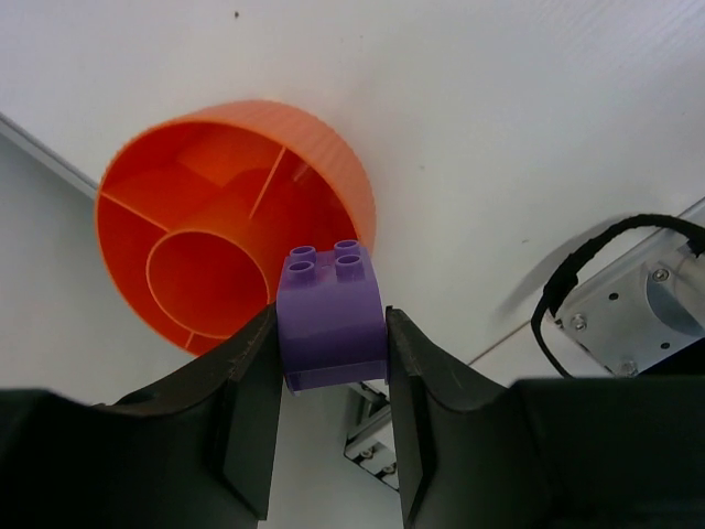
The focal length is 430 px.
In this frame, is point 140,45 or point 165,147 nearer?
point 165,147

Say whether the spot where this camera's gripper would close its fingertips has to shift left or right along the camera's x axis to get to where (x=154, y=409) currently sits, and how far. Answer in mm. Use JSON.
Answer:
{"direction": "left", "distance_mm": 23}

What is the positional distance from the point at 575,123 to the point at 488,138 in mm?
51

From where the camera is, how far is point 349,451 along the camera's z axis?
42.9cm

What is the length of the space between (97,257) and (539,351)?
0.386 m

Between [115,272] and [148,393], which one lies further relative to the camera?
[115,272]

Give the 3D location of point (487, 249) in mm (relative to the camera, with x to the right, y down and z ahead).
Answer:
(92, -11, 305)

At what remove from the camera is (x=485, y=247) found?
30.4cm

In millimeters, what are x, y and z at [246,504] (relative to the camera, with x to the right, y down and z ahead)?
(-22, 47, 85)

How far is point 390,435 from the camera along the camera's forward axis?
0.400 m

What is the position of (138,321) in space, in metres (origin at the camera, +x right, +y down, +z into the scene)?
(-0.192, 0.049, 0.377)

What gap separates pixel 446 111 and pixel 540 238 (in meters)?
0.108

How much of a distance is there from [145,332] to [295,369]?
29.5cm

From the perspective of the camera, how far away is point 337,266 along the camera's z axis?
14.6cm

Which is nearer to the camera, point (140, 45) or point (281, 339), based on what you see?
point (281, 339)

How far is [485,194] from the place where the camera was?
11.25 inches

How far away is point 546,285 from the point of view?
0.926 ft

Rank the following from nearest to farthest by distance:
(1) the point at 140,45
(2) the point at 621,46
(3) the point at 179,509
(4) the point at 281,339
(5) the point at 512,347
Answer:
(3) the point at 179,509, (4) the point at 281,339, (2) the point at 621,46, (1) the point at 140,45, (5) the point at 512,347

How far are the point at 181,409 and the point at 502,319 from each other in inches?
11.90

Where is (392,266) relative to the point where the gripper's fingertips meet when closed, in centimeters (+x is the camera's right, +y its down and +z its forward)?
(3.3, -1.8, 17.2)

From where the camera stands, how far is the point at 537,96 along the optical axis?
0.253 meters

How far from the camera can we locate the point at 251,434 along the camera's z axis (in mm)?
89

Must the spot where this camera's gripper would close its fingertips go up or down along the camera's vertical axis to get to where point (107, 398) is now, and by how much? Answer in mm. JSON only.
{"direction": "down", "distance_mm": 83}

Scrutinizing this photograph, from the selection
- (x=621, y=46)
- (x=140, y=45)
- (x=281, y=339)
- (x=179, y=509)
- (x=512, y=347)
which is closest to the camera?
(x=179, y=509)

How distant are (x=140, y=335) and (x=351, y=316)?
11.91 inches

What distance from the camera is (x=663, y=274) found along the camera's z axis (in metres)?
0.275

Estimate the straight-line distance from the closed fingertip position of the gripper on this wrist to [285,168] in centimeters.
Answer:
12.8
